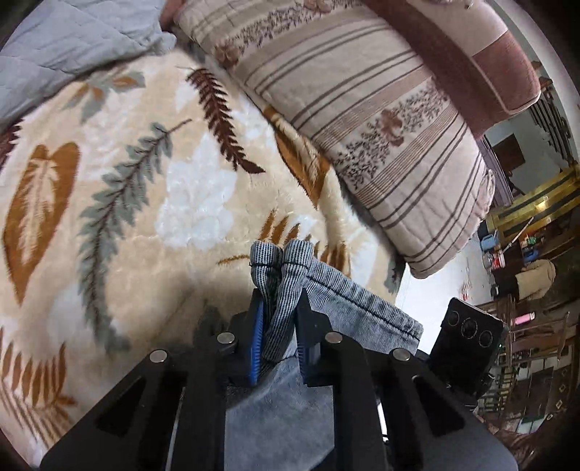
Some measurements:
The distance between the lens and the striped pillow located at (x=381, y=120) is 269 mm.
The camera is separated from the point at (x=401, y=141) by 273 mm.
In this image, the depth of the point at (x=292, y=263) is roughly 122 mm.
